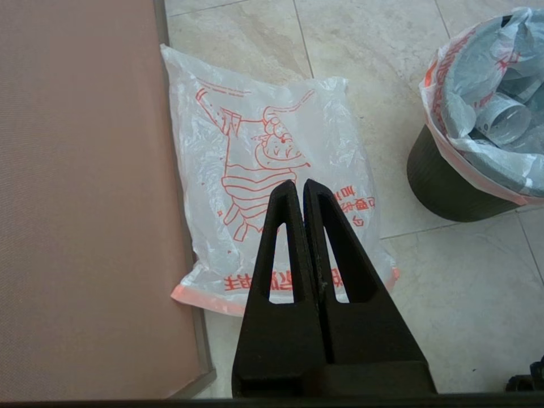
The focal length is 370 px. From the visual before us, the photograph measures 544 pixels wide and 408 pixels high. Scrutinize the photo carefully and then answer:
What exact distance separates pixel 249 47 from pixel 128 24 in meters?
0.32

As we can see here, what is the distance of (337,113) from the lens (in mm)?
751

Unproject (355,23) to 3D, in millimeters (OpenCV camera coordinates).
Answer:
(186, -408, 853)

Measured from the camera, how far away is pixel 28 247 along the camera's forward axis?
0.999 ft

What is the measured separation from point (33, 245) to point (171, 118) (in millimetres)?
346

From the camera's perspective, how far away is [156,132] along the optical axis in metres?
0.60

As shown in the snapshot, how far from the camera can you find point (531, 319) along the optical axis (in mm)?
654

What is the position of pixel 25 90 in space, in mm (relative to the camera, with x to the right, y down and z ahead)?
(-221, -101, 333)

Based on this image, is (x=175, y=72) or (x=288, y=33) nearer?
(x=175, y=72)

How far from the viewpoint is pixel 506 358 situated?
64.2 centimetres

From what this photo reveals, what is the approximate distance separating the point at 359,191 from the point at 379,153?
0.16 meters

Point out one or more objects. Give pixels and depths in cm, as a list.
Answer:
- bin (443, 187): 61.6 cm
- new bag (267, 153): 66.7 cm

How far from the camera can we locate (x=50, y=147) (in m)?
0.35

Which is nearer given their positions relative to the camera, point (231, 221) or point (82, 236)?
point (82, 236)

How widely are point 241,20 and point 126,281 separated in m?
0.70

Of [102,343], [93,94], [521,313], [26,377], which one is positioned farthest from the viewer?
[521,313]

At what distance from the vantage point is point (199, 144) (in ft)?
1.91

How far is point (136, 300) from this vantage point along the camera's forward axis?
440mm
